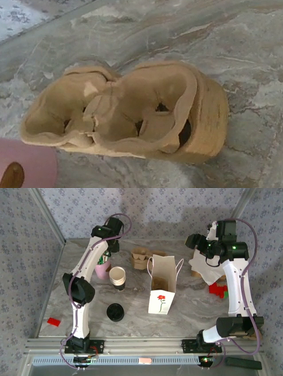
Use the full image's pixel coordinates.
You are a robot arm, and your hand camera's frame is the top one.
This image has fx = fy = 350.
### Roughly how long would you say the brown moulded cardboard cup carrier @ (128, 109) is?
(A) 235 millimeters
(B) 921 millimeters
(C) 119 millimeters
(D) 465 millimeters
(A) 235 millimeters

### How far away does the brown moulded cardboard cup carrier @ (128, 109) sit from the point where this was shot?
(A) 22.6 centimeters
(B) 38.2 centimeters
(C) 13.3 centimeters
(B) 38.2 centimeters

